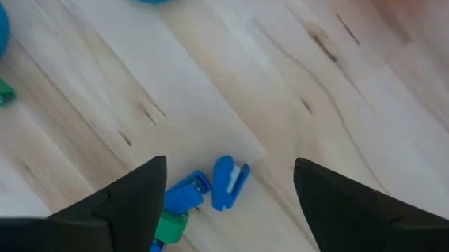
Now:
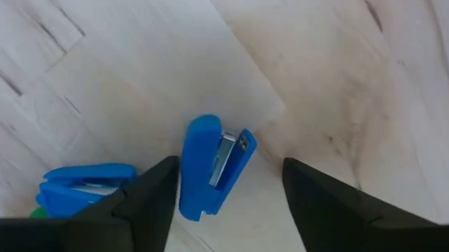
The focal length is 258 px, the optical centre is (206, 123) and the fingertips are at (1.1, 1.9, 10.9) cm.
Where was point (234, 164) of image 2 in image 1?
[239, 181]
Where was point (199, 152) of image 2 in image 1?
[222, 174]
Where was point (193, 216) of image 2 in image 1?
[219, 208]
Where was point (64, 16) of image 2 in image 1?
[156, 108]
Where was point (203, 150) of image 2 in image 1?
[224, 172]
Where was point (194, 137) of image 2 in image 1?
[219, 166]
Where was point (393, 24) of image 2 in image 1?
[318, 112]
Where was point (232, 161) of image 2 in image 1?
[239, 179]
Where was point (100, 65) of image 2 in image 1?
[173, 131]
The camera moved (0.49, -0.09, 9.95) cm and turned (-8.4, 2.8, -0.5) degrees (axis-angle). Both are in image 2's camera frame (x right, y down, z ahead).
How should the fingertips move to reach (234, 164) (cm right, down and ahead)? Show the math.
Match in image 1: (239, 181)
Lens distortion: small
With the camera's turn undone = (239, 181) rotated by (8.4, -2.8, 0.5) degrees = (225, 142)
Disparity in y = 142 - 164 = -22 px
Pixels from centre = 142 - 123 = 19 px
Depth = (focal length × move down - pixels from centre × move ahead) / disparity = (258 × (-0.09) - 19 × 9.95) / (-22) = (-23.22 - 189.05) / (-22) = -212.27 / (-22) = 9.6 cm
Right of the camera = (x - centre x) × depth / focal length = (234 - 206) × 9.6 / 258 = 1.0 cm
Down from the camera = (y - centre y) × depth / focal length = (164 - 123) × 9.6 / 258 = 1.5 cm
From the fingertips = (right, down, depth) - fingertips = (1.0, 1.5, 9.6) - (1.1, 1.9, 10.9) = (-0.1, -0.4, -1.3) cm
Is that point where the fingertips would close? yes
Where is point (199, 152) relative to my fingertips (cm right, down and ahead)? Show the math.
Match in image 1: (222, 174)
Lens distortion: small
With the camera's turn undone = (222, 174) rotated by (8.4, -2.8, 0.5) degrees = (209, 136)
Disparity in y = 136 - 152 = -16 px
Pixels from centre = 136 - 123 = 13 px
Depth = (focal length × move down - pixels from centre × move ahead) / disparity = (258 × (-0.09) - 13 × 9.95) / (-16) = (-23.22 - 129.35) / (-16) = -152.57 / (-16) = 9.5 cm
Right of the camera = (x - centre x) × depth / focal length = (199 - 206) × 9.5 / 258 = -0.3 cm
Down from the camera = (y - centre y) × depth / focal length = (152 - 123) × 9.5 / 258 = 1.1 cm
From the fingertips = (right, down, depth) - fingertips = (-0.3, 1.1, 9.5) - (1.1, 1.9, 10.9) = (-1.4, -0.8, -1.4) cm
Is that point where the fingertips would close? maybe
